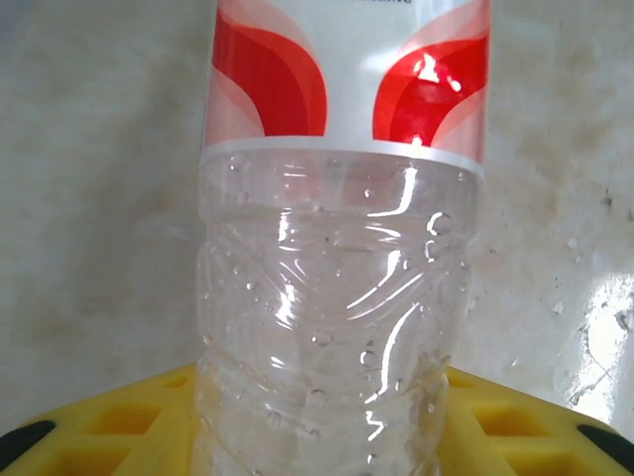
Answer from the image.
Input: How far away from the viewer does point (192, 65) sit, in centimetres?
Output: I'd say 35.9 cm.
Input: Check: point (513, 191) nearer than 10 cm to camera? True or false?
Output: false
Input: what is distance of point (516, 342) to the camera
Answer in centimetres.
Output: The camera is 25.2 cm from point (516, 342).
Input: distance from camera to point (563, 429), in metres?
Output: Approximately 0.062 m.
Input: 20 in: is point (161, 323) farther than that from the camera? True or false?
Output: false
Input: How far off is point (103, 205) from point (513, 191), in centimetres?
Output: approx 32.7 cm
